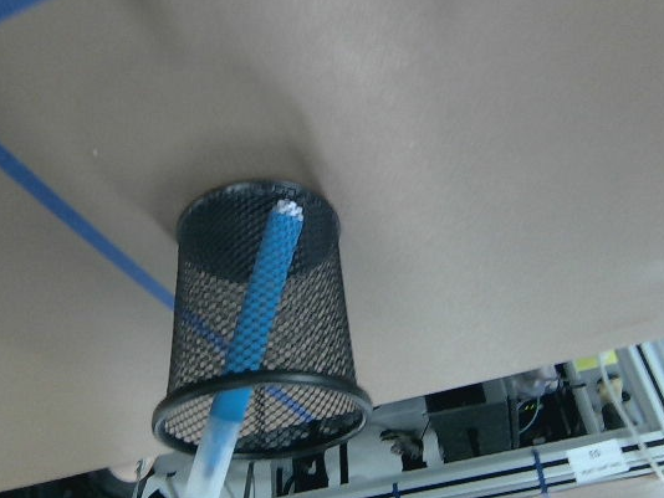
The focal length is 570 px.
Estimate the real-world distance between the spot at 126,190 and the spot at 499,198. Just about 18.5 centimetres.
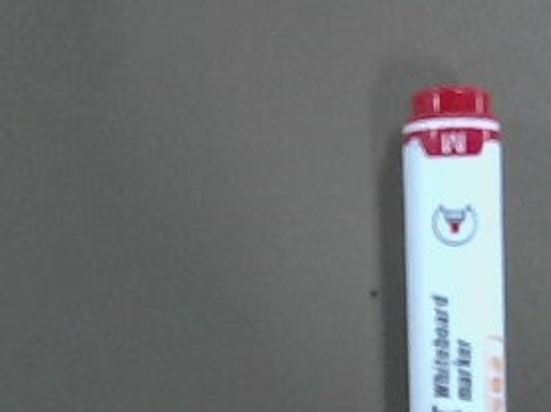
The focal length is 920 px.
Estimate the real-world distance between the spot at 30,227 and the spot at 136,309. Just about 2.4 centimetres.
